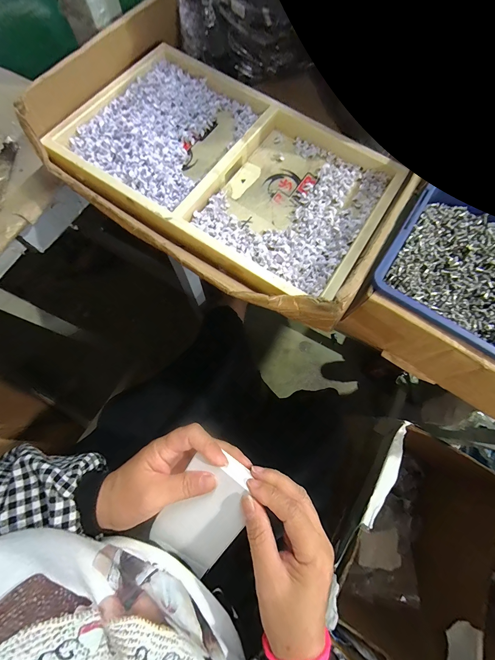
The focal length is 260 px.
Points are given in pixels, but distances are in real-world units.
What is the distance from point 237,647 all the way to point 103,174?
44.6 cm

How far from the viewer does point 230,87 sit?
0.981 ft

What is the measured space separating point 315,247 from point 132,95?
0.26 metres

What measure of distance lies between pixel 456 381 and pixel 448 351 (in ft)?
0.14

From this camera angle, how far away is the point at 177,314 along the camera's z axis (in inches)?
51.56

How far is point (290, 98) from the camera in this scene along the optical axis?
339 mm

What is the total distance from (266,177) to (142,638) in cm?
37.9

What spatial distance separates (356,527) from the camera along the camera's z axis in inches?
20.87

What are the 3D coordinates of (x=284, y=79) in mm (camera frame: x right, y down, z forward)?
(46, -311, 324)

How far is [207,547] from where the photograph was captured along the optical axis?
248mm

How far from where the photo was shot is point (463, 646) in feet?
1.62

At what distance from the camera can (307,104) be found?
13.25 inches

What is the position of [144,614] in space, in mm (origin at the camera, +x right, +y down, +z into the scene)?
(-64, 176, 161)

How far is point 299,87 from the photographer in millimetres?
328

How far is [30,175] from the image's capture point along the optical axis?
0.29m

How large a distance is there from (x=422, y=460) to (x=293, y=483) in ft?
3.26

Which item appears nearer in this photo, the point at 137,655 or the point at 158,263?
the point at 137,655

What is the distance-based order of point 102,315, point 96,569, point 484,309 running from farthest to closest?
point 102,315 → point 484,309 → point 96,569

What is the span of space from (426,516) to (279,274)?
2.888 ft

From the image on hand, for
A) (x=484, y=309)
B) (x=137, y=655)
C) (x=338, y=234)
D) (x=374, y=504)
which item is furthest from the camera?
(x=374, y=504)

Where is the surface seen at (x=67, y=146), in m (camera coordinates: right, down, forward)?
(-0.185, -0.189, 0.268)

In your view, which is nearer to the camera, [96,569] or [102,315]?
[96,569]

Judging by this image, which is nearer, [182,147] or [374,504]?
[182,147]
